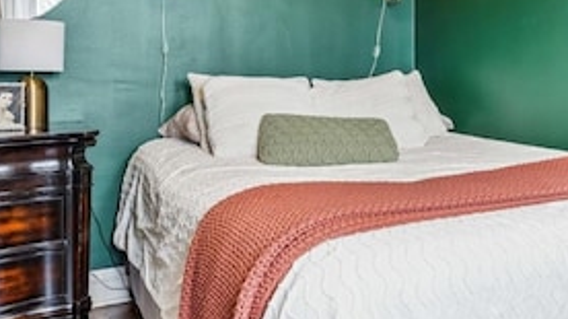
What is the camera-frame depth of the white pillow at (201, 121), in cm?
275.2
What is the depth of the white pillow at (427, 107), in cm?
313.7
